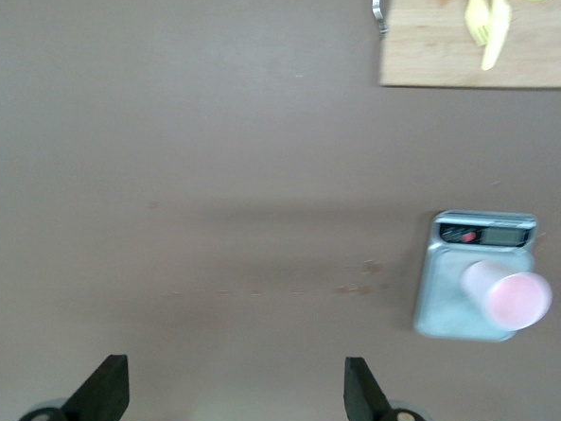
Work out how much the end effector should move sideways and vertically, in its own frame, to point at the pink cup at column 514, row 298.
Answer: 31.7cm to the right, 5.0cm down.
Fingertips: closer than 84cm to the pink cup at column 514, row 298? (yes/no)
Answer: Yes.
